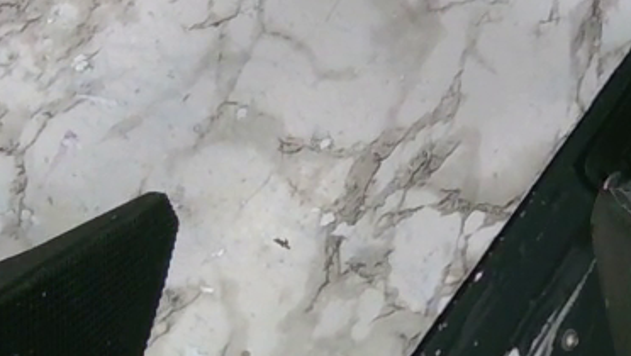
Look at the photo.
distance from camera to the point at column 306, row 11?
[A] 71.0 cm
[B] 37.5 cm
B
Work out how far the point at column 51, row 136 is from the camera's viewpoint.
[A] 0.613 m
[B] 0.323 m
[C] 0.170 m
B
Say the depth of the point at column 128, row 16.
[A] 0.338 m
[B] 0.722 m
A
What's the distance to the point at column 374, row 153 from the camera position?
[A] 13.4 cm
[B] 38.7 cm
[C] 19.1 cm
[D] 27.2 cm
B
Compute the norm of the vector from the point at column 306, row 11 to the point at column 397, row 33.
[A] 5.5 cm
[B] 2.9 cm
A
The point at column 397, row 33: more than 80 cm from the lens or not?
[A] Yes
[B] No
B
